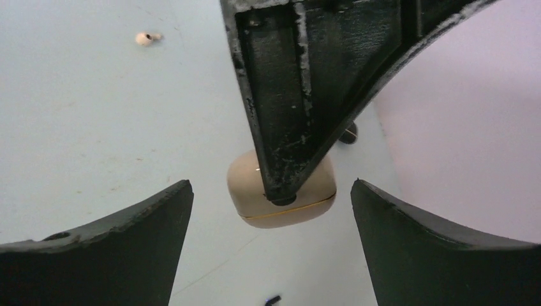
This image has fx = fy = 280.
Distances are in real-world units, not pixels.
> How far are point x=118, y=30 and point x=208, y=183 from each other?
20.4cm
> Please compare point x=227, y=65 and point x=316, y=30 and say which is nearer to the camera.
Point x=316, y=30
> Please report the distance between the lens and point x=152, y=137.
31.0cm
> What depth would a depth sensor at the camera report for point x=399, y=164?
59.9cm
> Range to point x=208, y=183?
34.0cm
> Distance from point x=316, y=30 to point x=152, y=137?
28.1cm
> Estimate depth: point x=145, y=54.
32.2cm
